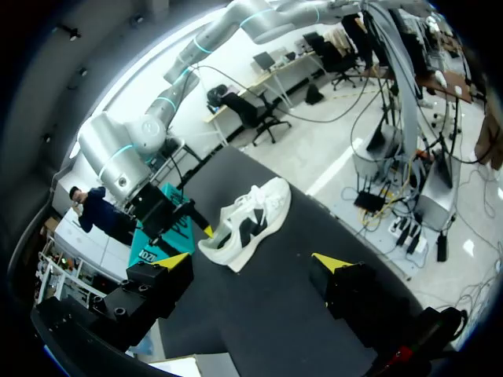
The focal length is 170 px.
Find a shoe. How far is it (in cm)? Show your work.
Pixel: (257, 214)
Edges: (211, 260), (285, 181)
Apparent span = √((285 - 211)² + (260 - 181)²) = 108 px
Actual span ≈ 27.8 cm
Depth = focal length × actual span / apparent span = 170 × 27.8 / 108 = 43.8 cm
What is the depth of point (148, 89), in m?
2.220
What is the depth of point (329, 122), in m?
1.865
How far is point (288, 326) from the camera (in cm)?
24.5
